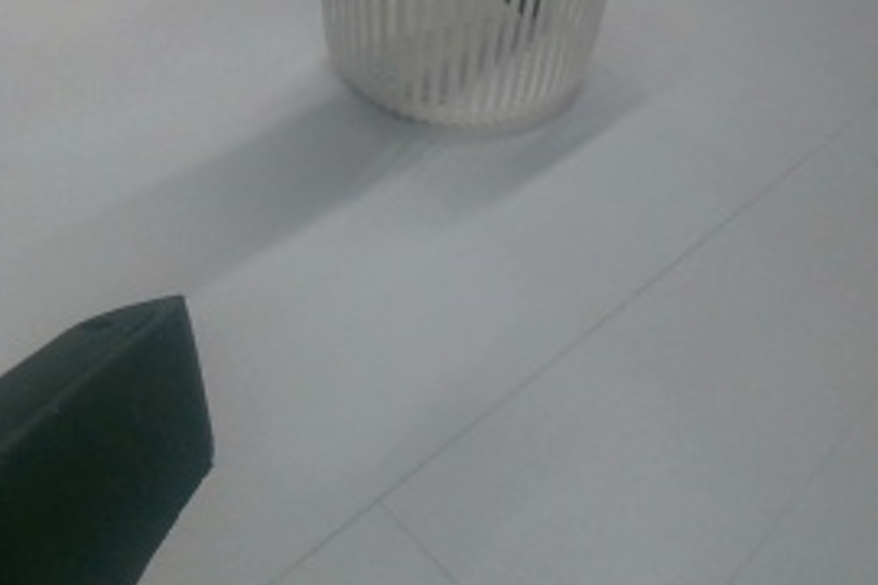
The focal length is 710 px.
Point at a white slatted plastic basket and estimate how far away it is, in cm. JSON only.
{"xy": [463, 60], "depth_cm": 27.6}
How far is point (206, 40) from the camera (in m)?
0.314
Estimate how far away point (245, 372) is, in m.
0.229
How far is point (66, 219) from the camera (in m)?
0.248
